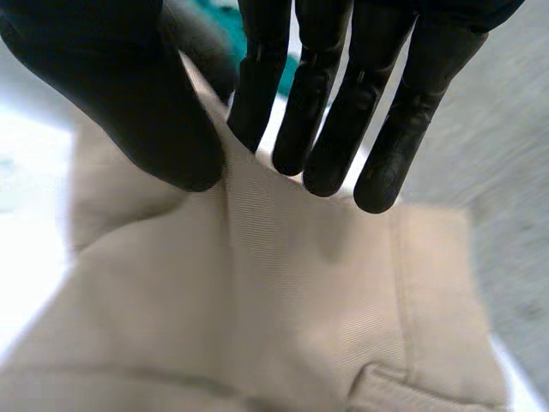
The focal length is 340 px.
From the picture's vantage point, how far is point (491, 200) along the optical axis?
0.606 m

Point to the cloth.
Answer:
(283, 310)

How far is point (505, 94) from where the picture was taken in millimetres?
600

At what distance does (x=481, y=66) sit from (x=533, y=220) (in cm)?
29.9

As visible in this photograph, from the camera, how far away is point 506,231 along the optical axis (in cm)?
58.4

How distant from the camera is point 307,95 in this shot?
0.134m

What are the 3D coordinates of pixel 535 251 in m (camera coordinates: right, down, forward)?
(0.436, 0.080, 0.552)

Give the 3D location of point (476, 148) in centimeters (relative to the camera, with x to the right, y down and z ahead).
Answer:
(38.5, -10.4, 63.0)

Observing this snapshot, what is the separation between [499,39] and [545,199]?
30.2 centimetres

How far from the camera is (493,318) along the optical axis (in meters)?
0.588

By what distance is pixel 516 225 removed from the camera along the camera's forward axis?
57.4 centimetres

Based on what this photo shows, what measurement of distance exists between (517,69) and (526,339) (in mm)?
463

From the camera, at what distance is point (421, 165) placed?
0.709 metres

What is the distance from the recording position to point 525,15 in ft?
1.923

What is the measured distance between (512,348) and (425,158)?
37.3 cm
